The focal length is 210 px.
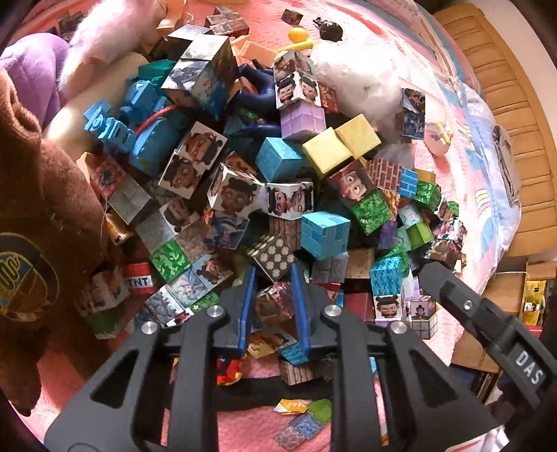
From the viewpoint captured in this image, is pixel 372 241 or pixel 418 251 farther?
pixel 418 251

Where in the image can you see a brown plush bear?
[31,209]

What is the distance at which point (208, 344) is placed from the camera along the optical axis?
0.063 m

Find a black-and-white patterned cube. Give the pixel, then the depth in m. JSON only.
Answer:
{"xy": [272, 256], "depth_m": 0.118}

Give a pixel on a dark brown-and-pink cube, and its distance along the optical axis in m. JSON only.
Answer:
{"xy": [273, 304], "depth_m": 0.109}

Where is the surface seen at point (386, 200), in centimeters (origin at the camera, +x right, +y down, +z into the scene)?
(7.7, -1.4, 13.4)

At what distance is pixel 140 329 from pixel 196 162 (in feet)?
0.285

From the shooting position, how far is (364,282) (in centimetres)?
13.9

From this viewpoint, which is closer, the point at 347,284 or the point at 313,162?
the point at 313,162

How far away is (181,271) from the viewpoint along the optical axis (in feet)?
0.400

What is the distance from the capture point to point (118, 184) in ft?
0.317

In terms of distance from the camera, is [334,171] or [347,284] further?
[347,284]

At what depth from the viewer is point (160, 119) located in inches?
3.97

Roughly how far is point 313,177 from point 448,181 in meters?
0.330

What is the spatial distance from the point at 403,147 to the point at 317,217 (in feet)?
0.348

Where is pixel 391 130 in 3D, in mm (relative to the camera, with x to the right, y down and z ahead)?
(96, -74, 147)

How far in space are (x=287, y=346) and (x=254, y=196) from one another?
10.1cm

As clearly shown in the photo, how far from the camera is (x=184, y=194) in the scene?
11.2 centimetres

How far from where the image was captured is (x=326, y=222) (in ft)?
0.364

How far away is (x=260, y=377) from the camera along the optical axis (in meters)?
0.143
